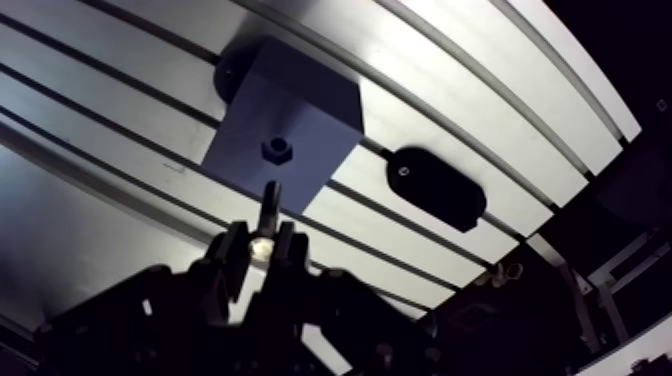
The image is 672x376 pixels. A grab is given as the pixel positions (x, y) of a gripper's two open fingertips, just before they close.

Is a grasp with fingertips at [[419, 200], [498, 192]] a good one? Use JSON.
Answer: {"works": false, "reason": "finger_hits_object"}

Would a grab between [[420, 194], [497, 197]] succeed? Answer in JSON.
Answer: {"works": false, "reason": "finger_hits_object"}

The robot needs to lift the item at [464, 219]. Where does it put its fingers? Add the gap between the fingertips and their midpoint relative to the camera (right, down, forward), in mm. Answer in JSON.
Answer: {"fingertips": [[421, 221], [489, 166]], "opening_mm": 81, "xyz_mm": [106, -3, 320]}

